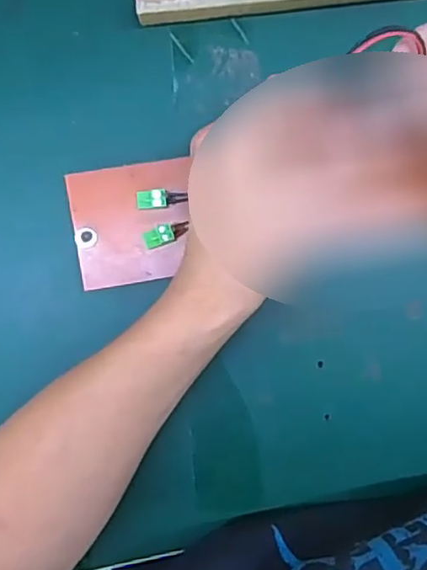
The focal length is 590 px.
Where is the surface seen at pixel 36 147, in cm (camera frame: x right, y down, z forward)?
(-10.7, -8.6, 37.4)

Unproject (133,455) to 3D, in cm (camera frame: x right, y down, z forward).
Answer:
(-4.3, 9.6, 34.6)

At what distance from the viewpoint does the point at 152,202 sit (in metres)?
0.354

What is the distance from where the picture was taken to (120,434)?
0.329 meters

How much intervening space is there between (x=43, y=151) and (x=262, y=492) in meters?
0.257

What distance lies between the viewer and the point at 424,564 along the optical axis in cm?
25.4

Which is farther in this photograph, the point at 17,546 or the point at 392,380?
the point at 392,380

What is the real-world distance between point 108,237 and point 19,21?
0.143 metres

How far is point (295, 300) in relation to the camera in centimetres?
37.9

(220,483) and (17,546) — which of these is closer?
(17,546)

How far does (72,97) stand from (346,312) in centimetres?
22.1

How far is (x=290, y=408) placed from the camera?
388 mm

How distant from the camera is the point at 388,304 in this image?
0.381m

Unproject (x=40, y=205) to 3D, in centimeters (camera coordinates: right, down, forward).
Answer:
(-10.5, -4.9, 37.4)

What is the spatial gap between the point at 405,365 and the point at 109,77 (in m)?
0.268

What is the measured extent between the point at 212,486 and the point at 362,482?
0.100 meters

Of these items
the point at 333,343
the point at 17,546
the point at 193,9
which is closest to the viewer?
the point at 17,546

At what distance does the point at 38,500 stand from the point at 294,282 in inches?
7.42

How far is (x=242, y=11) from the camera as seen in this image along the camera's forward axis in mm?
354

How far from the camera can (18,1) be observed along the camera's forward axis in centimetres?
36.7

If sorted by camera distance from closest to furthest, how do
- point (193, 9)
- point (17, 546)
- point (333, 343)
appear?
point (17, 546)
point (193, 9)
point (333, 343)

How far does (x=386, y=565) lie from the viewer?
265 mm
